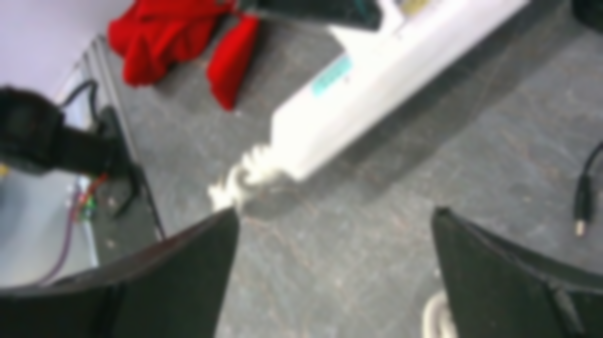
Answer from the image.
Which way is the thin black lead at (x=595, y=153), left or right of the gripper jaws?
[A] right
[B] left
[A] right
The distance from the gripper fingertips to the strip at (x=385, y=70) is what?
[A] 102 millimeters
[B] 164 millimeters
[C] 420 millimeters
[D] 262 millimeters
[A] 102 millimeters
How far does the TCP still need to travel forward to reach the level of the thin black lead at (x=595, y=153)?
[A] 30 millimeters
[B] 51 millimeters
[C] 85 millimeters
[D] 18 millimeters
[B] 51 millimeters
